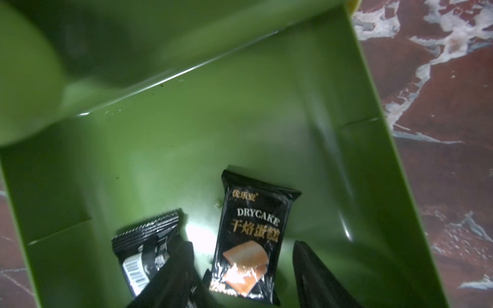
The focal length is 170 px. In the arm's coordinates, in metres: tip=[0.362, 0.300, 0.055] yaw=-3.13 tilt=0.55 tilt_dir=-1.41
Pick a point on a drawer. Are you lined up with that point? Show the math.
Drawer: pixel (266, 132)
Where the gripper would land: (245, 237)
Error right in the image ≈ 0.015 m
Error up in the image ≈ 0.066 m
Image right, in the arm's axes = (cos(yaw), sin(yaw)) = (cos(-3.13), sin(-3.13)) = (-1.000, -0.012)
Image up, in the arm's axes = (-sin(yaw), cos(yaw)) = (0.012, -1.000)
Move = error right × image right + error up × image up = 0.015 × (-1.000, -0.012) + 0.066 × (0.012, -1.000) = (-0.014, -0.066) m
Goal = tip + move = (0.362, 0.300) + (-0.014, -0.066) = (0.348, 0.234) m
Length of the move = √((-0.014)² + (-0.066)²) = 0.067 m
Lined up (within 0.02 m)? 0.067 ≥ 0.02, so no
